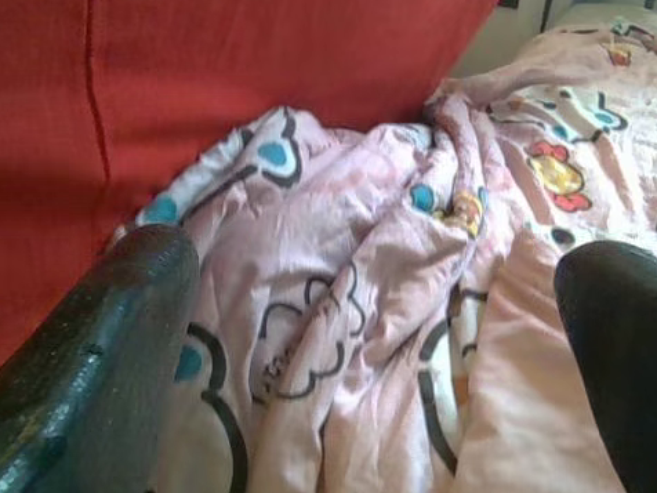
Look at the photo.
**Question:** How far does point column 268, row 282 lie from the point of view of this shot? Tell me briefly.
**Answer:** The distance between the lens and point column 268, row 282 is 16.6 in.

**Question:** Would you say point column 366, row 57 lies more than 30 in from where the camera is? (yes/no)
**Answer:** No

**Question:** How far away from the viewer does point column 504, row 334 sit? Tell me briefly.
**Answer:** In this image, the depth of point column 504, row 334 is roughly 16.8 in.

